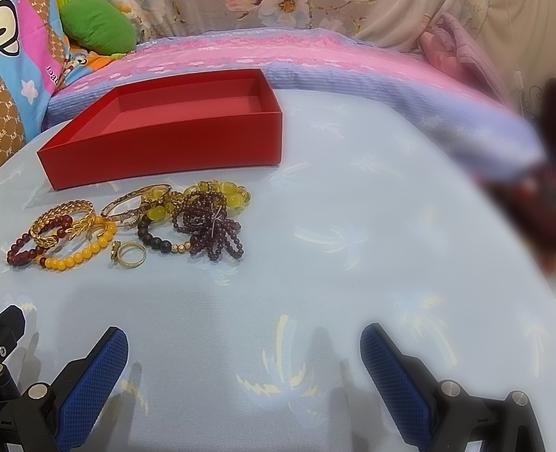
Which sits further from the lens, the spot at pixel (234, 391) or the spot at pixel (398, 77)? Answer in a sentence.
The spot at pixel (398, 77) lies farther out.

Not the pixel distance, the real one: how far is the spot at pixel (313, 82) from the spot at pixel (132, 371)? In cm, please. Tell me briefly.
Best guess: 53.0 cm.

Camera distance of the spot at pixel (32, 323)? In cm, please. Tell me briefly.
Around 12.5 cm.

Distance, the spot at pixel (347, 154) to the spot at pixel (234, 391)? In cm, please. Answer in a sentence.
It comes to 23.9 cm.

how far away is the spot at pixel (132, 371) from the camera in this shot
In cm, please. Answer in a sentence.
The depth is 11.6 cm.

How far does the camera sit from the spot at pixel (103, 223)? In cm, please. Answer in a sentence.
Its depth is about 19.1 cm.

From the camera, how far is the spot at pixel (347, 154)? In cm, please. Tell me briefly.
28.1 cm or so.

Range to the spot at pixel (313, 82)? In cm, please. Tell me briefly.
About 49.6 cm.

